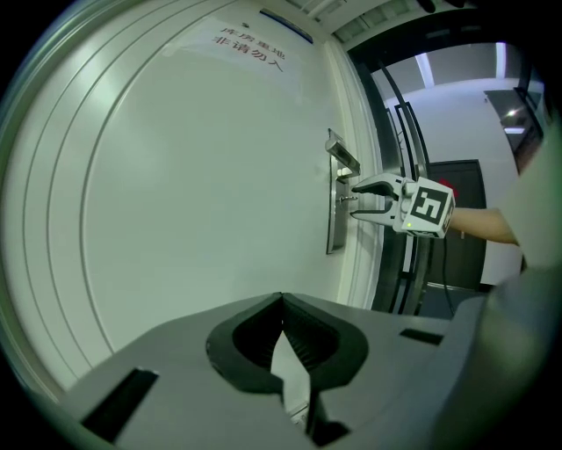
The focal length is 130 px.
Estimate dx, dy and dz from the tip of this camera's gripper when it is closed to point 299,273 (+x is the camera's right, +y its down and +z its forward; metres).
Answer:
(0.027, 0.045, 0.148)

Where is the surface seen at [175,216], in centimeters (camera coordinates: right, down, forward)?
(-13.5, -1.1, 14.0)

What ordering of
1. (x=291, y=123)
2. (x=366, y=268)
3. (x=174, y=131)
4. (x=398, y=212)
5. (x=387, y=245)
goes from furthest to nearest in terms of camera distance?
(x=387, y=245) > (x=366, y=268) > (x=291, y=123) > (x=398, y=212) > (x=174, y=131)

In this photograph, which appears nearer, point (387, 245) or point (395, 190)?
point (395, 190)

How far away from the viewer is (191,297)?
0.491 feet

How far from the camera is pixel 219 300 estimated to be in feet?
0.561

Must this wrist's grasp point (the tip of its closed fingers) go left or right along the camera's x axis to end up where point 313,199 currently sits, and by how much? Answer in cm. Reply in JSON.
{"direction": "right", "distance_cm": 5.7}

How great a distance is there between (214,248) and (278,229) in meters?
0.107

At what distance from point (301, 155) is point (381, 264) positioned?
57.5 cm

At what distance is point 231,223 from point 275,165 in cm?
12.5

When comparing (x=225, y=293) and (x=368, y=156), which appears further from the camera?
(x=368, y=156)

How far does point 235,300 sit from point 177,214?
0.495ft

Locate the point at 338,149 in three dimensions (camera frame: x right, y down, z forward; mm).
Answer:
(102, -138, 212)

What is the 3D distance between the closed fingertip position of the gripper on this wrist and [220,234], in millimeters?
121

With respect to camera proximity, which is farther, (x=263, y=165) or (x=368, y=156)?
(x=368, y=156)

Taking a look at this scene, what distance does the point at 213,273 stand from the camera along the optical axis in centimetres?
16.8

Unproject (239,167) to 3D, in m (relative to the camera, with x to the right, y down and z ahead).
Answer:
(-0.065, -0.088, 0.185)

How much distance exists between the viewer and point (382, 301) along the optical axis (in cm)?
46.9

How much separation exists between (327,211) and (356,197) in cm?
10.9

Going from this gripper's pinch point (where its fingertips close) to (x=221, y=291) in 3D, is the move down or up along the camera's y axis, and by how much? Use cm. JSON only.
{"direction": "down", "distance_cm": 4.4}

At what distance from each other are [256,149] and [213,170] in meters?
0.080

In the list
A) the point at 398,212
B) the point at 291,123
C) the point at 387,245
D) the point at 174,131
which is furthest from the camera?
the point at 387,245

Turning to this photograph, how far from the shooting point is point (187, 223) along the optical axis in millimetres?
149

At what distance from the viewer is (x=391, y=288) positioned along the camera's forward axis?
1.481 ft

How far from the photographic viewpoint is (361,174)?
34.7cm

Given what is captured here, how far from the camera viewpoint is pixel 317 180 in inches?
11.06

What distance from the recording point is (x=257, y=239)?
0.675 ft
